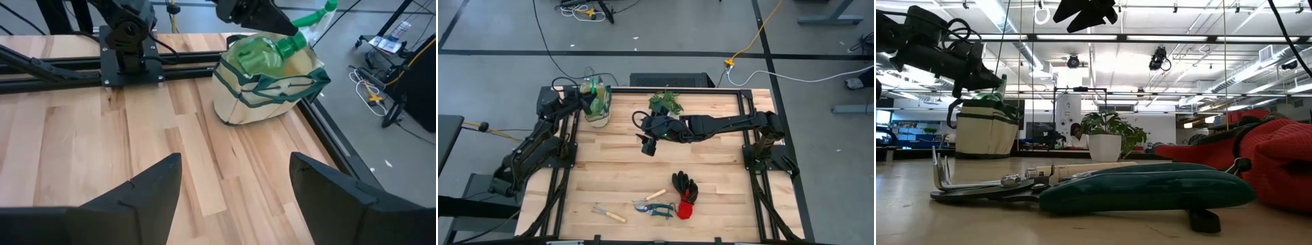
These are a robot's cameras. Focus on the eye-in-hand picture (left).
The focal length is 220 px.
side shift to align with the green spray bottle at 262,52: right: 6.7 centimeters
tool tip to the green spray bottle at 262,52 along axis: 29.9 centimeters
